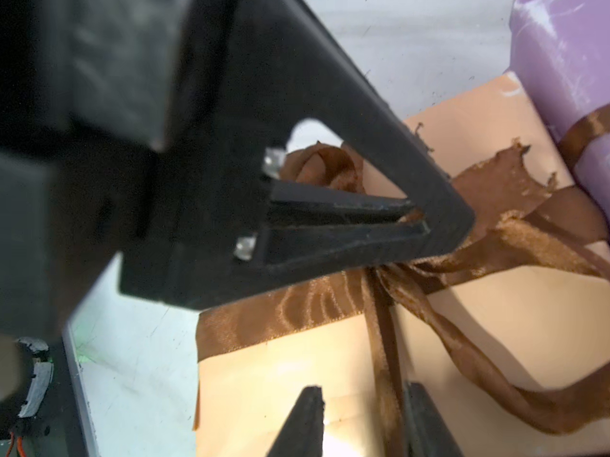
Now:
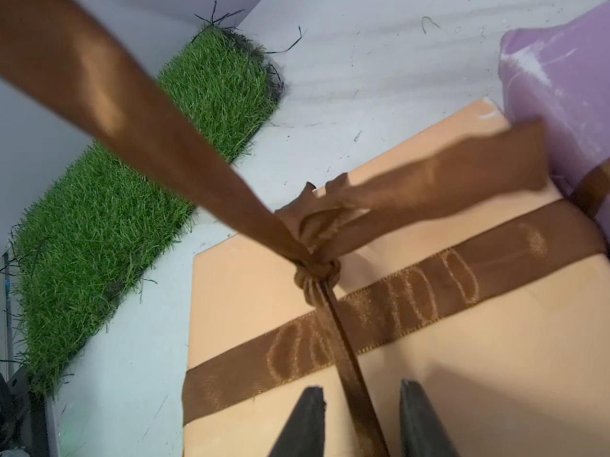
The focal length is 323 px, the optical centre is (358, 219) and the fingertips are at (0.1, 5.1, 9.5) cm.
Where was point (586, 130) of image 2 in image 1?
[581, 83]
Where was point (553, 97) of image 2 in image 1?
[556, 49]
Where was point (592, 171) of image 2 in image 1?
[580, 121]
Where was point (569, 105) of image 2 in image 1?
[569, 58]
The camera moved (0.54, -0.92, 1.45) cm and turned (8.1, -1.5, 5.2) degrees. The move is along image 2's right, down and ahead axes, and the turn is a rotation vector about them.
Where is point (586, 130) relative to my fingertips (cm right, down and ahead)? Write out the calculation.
Same point in image 1: (581, 83)
Lens distortion: small, but non-square pixels can throw off triangulation
Depth ~ 10.1 cm
Right of the camera ~ 7.2 cm
Down from the camera ~ -2.6 cm
From the fingertips = (right, down, depth) - fingertips = (7.2, -2.6, 10.1) - (0.1, 5.1, 9.5) = (7.1, -7.7, 0.6) cm
Between the fingers? no
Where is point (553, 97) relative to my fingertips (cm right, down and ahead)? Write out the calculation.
Same point in image 1: (556, 49)
Lens distortion: small, but non-square pixels can throw off triangulation
Depth ~ 11.0 cm
Right of the camera ~ 6.7 cm
Down from the camera ~ -3.9 cm
From the fingertips = (right, down, depth) - fingertips = (6.7, -3.9, 11.0) - (0.1, 5.1, 9.5) = (6.6, -9.0, 1.5) cm
Between the fingers? no
